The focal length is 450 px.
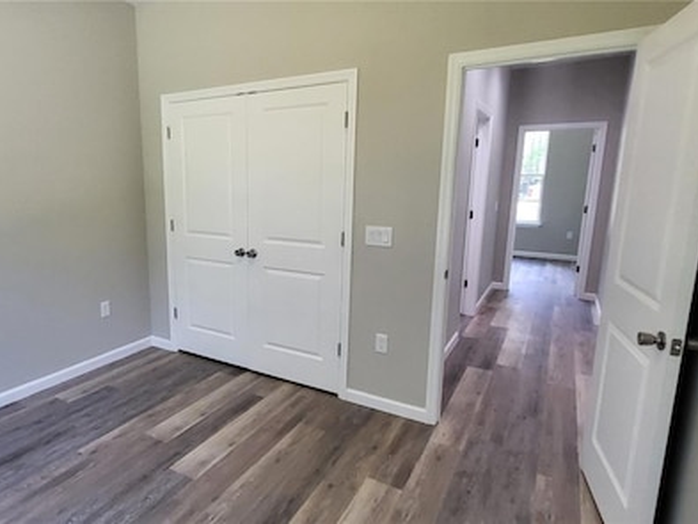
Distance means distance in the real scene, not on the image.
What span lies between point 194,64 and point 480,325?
3411 mm

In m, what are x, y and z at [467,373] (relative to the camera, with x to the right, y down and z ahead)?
(0.81, 0.80, 3.46)

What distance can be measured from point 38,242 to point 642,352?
3071mm

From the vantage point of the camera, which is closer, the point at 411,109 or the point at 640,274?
the point at 640,274

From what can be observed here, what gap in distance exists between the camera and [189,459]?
7.14ft

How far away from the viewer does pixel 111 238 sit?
3.05 meters

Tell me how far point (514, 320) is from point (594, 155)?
2217 mm

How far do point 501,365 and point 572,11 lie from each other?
2.40 metres

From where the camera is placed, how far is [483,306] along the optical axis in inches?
209

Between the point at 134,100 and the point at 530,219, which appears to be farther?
the point at 530,219

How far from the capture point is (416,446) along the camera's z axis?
2473mm

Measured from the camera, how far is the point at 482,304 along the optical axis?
5.36m

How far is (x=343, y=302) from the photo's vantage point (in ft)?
9.27

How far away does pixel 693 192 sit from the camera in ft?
5.05

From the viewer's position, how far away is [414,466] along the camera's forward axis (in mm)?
2302

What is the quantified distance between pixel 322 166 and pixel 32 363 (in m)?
2.24

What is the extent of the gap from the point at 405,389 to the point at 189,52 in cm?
259

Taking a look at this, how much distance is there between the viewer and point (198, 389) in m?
2.90

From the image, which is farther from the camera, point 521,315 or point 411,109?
point 521,315

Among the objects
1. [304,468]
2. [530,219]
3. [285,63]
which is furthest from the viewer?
[530,219]

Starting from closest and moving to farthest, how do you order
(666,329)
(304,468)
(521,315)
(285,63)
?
(666,329) < (304,468) < (285,63) < (521,315)

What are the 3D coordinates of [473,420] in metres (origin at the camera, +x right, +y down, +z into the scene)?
(0.69, 0.92, 2.81)

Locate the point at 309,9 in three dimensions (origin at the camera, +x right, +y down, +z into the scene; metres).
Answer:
(-0.24, -1.42, 2.55)
